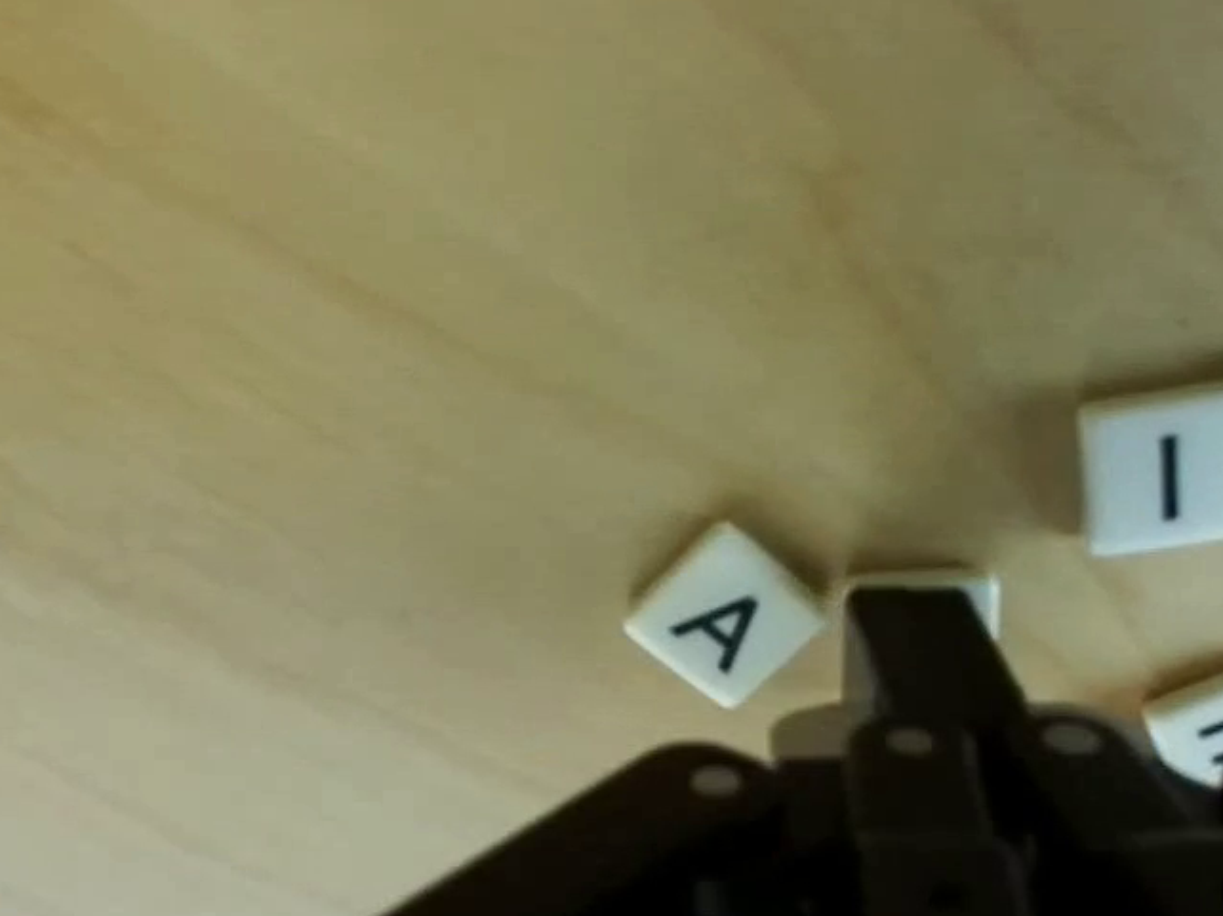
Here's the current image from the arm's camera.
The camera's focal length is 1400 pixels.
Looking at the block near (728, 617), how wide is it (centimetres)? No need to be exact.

Somewhere near 2 centimetres.

